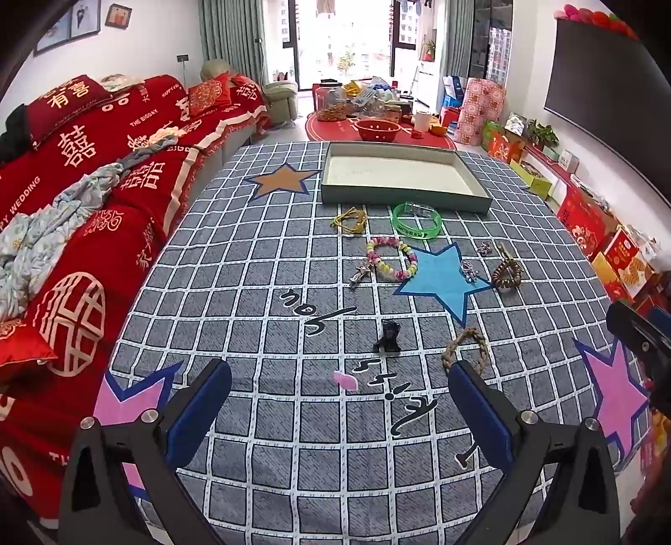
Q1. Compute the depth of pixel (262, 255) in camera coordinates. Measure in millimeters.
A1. about 321 mm

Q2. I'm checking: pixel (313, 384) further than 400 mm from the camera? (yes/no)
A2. no

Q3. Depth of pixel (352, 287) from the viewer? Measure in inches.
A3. about 11.2 in

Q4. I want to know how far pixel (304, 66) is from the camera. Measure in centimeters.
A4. about 327.4 cm

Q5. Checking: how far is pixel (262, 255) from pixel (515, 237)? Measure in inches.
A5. about 15.4 in

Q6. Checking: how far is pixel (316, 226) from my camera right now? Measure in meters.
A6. about 0.357 m

